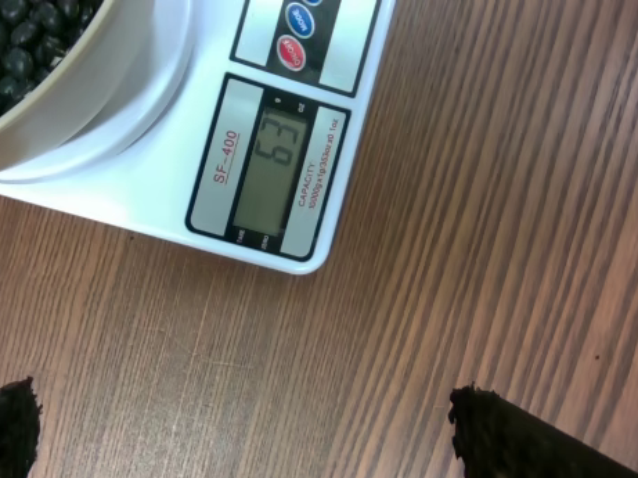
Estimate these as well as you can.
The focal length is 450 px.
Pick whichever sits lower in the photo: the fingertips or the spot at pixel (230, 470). The spot at pixel (230, 470)
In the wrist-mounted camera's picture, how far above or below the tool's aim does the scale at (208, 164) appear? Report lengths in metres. Up by 0.022 metres
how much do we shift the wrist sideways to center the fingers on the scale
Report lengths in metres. Left by 0.020 metres
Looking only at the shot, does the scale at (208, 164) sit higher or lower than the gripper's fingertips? Higher
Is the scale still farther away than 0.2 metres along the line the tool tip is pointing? No
